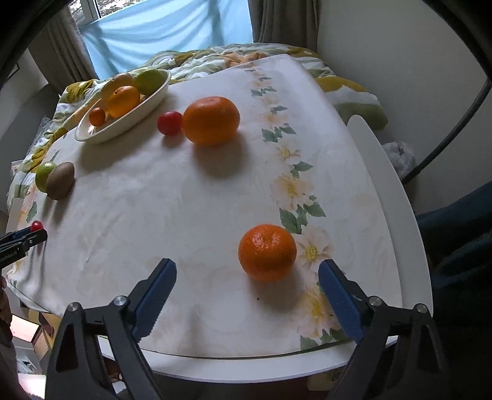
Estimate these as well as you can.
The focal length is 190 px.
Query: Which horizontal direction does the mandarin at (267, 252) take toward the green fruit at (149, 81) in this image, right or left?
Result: left
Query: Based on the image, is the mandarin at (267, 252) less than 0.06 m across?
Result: yes
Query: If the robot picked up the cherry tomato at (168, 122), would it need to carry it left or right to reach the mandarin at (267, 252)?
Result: right
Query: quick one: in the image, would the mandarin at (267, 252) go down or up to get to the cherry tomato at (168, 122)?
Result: up
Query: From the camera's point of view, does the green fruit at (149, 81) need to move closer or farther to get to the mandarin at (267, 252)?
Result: closer
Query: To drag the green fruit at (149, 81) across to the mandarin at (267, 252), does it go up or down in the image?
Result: down
